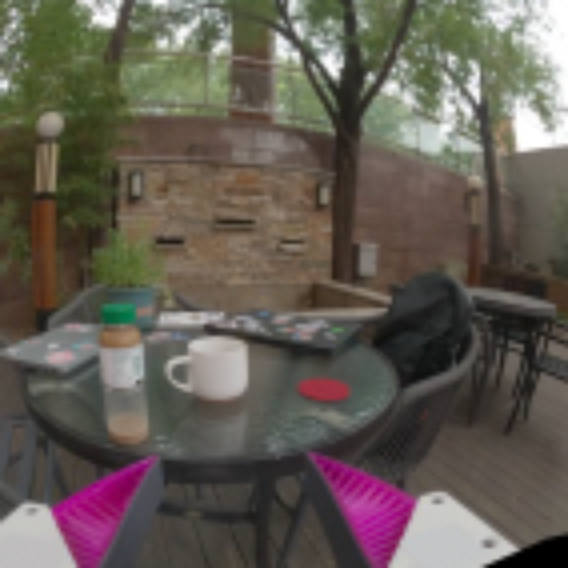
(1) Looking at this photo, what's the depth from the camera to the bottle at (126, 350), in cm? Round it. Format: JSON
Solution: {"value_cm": 35}
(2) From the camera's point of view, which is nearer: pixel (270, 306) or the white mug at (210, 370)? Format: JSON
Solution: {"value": "white mug at (210, 370)"}
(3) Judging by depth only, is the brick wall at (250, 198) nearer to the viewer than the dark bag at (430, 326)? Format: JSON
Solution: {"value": false}
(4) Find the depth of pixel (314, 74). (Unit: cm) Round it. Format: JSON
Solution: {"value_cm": 387}
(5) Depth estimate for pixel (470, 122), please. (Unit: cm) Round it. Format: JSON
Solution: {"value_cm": 533}
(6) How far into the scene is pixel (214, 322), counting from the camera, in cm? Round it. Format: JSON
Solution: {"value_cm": 99}
